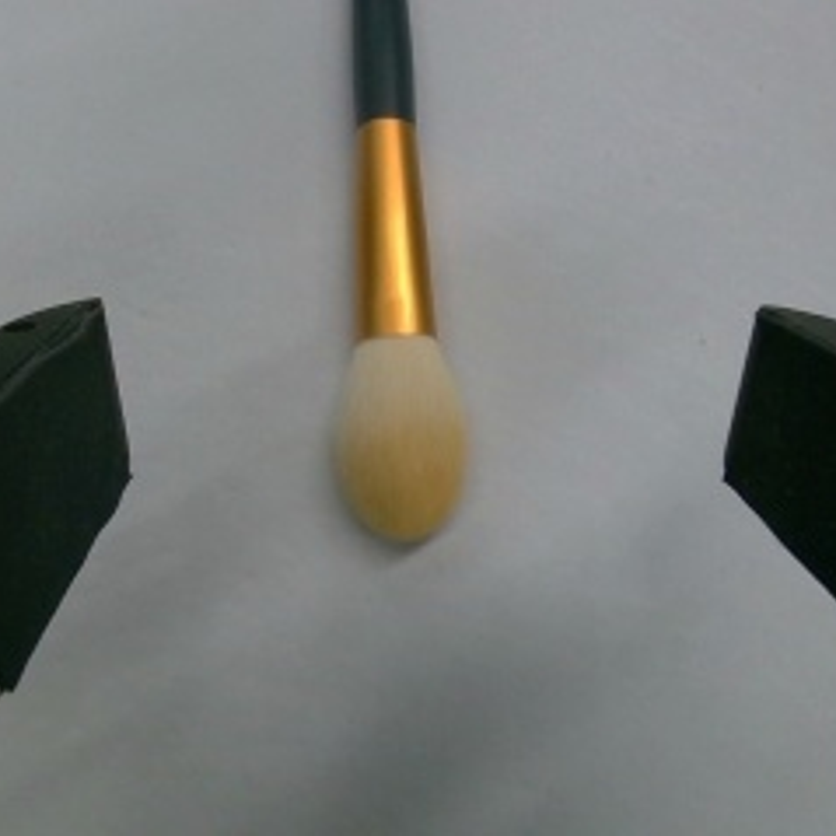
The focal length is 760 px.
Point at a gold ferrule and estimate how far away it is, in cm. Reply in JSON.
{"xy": [397, 313], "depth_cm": 14.4}
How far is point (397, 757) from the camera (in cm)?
13.9
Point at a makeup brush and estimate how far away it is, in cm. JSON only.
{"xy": [404, 424], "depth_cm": 13.5}
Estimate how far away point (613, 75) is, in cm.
17.2
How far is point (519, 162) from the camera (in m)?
0.17
